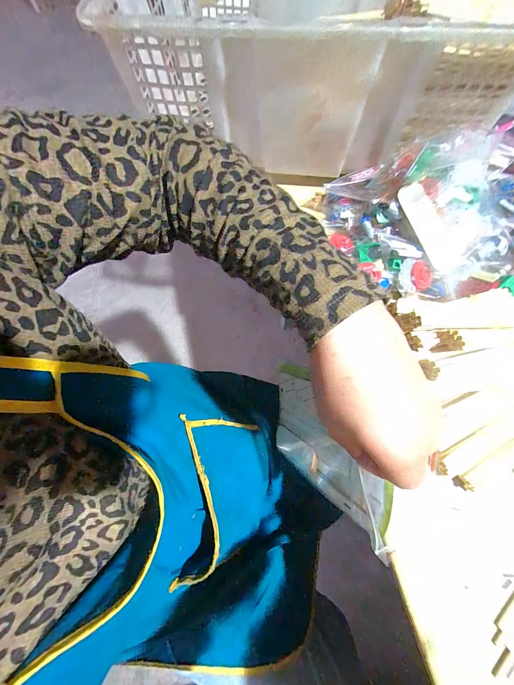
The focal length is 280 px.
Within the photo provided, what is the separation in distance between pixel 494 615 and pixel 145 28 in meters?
0.64

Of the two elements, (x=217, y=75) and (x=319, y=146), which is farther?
(x=319, y=146)

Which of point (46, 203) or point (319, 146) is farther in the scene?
point (319, 146)

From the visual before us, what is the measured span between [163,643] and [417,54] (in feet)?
2.35

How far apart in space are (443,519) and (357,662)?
0.32 m

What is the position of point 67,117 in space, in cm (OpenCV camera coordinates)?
(-12.0, -14.3, 17.4)

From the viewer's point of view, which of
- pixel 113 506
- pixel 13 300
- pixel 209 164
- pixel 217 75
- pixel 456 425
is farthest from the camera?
pixel 217 75

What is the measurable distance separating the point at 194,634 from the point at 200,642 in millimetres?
13

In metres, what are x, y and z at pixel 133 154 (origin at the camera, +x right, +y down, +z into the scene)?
(-0.086, -0.131, 0.191)

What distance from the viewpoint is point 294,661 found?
397 mm

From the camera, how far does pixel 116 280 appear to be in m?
1.27

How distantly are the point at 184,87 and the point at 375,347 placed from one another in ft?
1.22

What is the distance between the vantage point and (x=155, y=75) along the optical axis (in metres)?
0.31

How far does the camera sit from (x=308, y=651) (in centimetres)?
40.9

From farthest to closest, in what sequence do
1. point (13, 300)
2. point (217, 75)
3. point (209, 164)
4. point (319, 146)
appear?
point (319, 146) > point (217, 75) > point (209, 164) > point (13, 300)

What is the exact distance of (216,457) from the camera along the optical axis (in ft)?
1.28

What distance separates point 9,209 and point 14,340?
0.246ft

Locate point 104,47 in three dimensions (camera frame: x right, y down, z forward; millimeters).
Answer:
(-157, -305, 284)

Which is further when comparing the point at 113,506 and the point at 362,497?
the point at 362,497

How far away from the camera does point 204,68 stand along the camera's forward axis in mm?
296

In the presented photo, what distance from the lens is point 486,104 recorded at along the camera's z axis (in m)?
0.31

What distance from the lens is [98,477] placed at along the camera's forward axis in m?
0.21

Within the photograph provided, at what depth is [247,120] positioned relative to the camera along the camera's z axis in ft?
1.18
